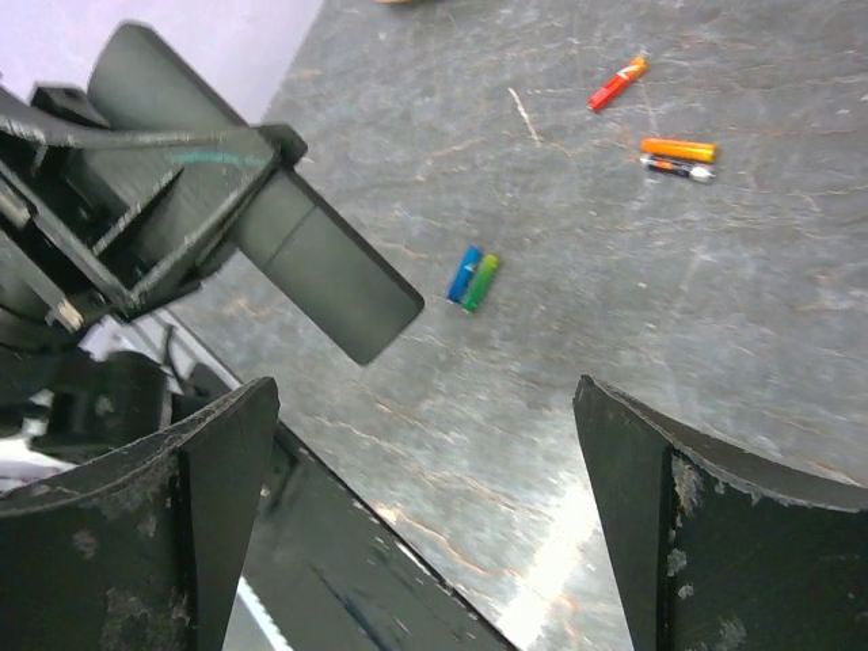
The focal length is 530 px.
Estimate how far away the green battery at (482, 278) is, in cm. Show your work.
Real span ≈ 4.3 cm
Opposite edges: (467, 311), (493, 256)
Span in pixels = √((493 - 467)² + (311 - 256)²) = 61 px
Depth = focal length · real span / span in pixels = 530 · 4.3 / 61 = 37.4 cm
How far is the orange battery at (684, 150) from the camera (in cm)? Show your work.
Real span ≈ 4.4 cm
Opposite edges: (641, 146), (715, 154)
Span in pixels = √((715 - 641)² + (154 - 146)²) = 74 px
Depth = focal length · real span / span in pixels = 530 · 4.4 / 74 = 31.5 cm
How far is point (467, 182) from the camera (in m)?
0.420
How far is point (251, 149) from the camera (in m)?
0.184
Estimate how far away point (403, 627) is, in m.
0.338
